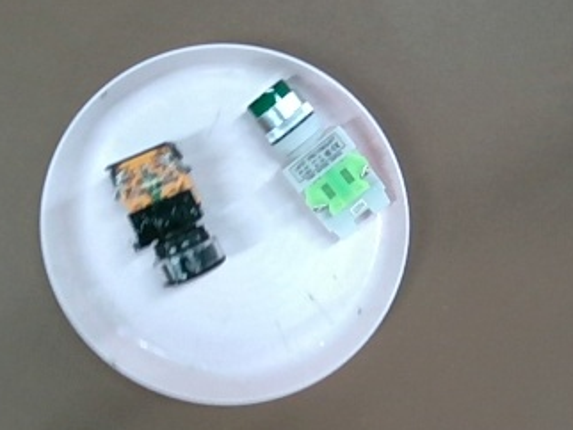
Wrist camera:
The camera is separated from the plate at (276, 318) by 14.9 inches.
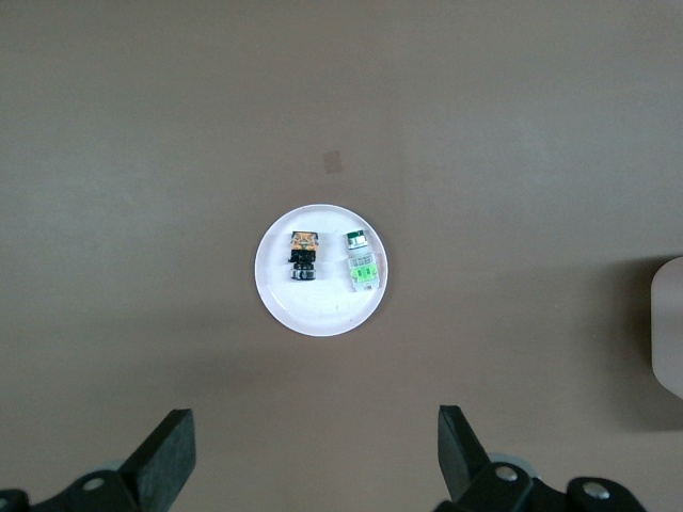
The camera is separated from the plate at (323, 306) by 23.4 inches.
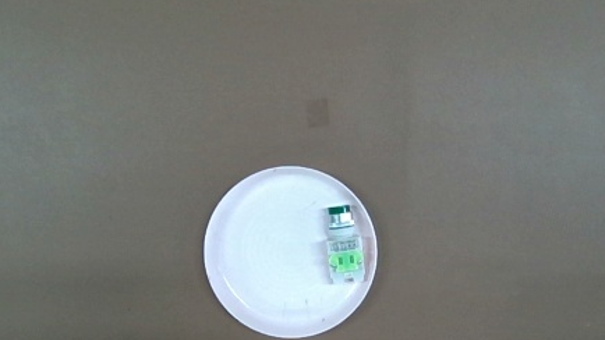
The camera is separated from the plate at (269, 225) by 23.1 inches.
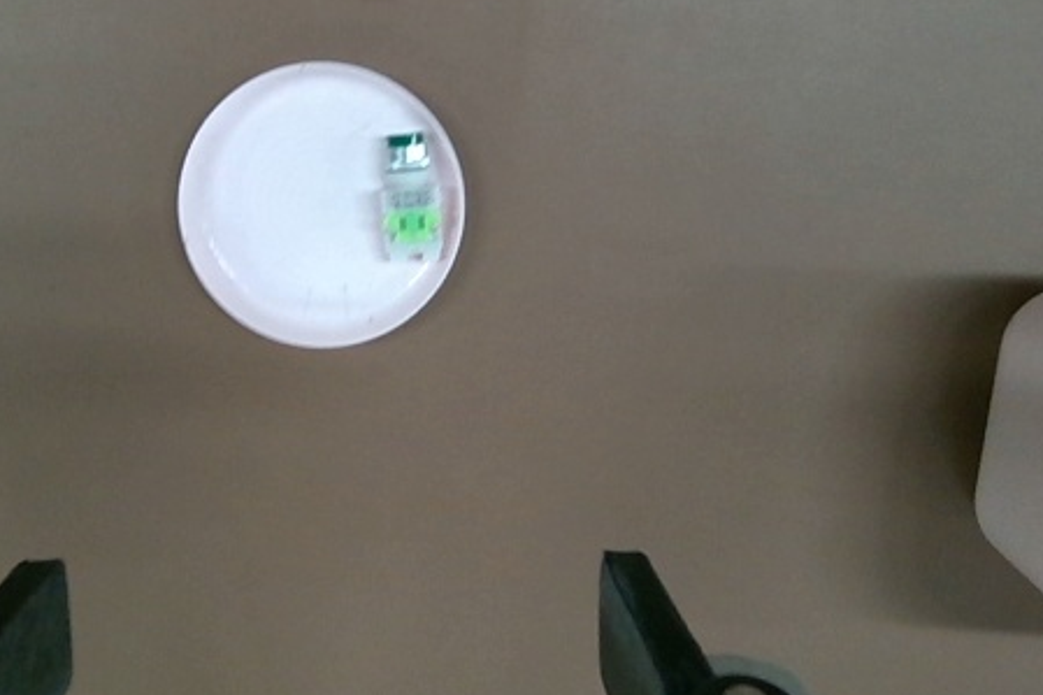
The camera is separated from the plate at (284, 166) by 23.3 inches.
